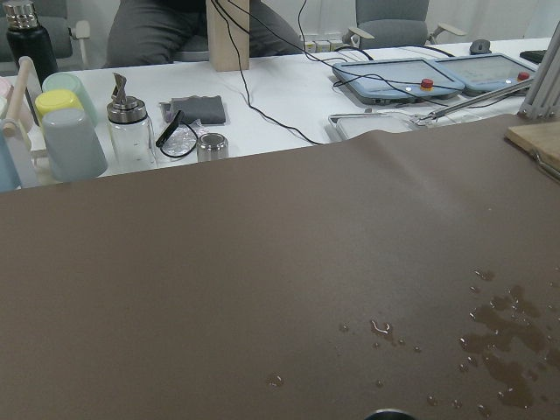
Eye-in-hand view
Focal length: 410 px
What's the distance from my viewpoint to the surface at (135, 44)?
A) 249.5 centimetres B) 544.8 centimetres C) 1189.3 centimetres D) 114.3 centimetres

D

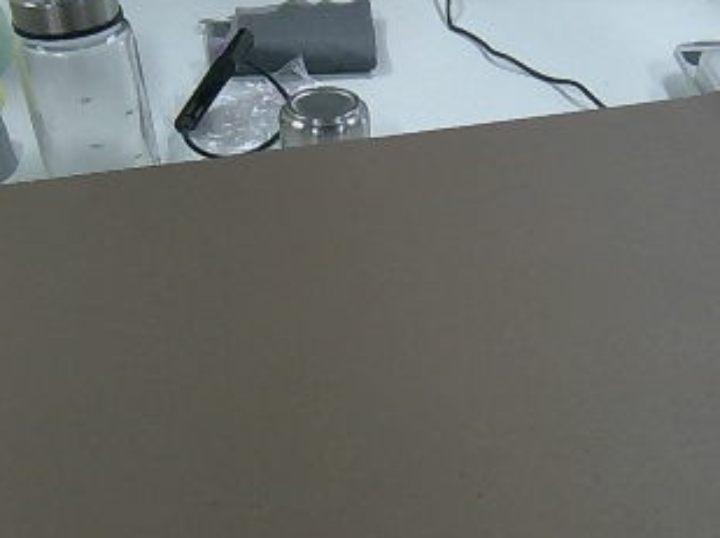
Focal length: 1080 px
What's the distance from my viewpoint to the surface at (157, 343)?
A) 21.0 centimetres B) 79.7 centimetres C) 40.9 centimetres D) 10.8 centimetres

C

